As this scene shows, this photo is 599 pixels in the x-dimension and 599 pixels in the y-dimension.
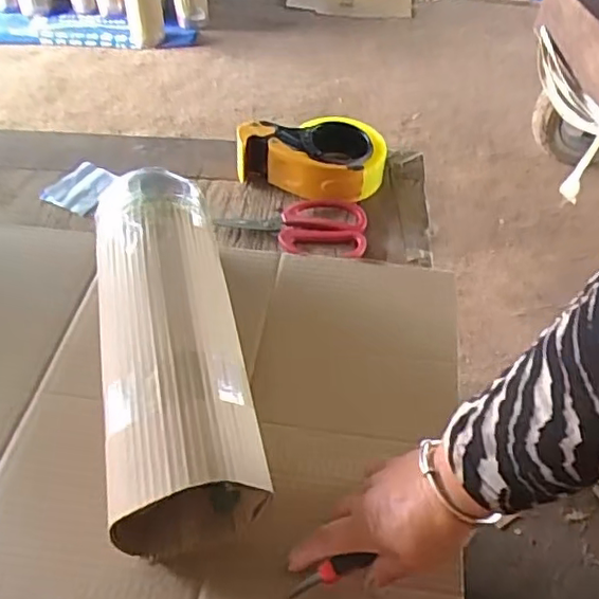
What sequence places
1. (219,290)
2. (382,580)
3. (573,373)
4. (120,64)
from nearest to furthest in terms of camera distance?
(573,373), (382,580), (219,290), (120,64)

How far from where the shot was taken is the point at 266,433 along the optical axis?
0.557 metres

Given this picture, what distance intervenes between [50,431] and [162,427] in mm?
170

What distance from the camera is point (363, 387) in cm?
62.6

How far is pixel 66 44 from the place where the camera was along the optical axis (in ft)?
6.633

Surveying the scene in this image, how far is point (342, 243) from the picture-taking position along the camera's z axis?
711 mm

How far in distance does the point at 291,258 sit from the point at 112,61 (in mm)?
1565

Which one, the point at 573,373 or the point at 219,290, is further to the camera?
the point at 219,290

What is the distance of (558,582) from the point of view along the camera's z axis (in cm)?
109.2

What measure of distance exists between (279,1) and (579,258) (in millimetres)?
1517

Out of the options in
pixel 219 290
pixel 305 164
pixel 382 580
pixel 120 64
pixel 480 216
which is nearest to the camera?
pixel 382 580

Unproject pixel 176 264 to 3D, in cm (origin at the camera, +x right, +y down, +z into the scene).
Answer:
(-10.6, -3.1, 54.2)

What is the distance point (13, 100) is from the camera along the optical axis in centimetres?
175.4

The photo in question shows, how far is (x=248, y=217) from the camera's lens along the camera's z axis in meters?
0.740

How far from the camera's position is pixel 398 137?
1956 mm

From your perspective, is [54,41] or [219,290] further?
[54,41]

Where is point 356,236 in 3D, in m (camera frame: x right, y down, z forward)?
(0.065, -0.072, 0.717)

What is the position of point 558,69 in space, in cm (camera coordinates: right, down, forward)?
(61.4, -54.6, 146.7)

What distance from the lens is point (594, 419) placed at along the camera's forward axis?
329mm

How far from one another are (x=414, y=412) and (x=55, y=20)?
1972mm

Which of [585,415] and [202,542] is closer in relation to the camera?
[585,415]

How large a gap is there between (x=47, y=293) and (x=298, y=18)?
6.361ft

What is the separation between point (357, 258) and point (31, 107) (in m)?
1.408
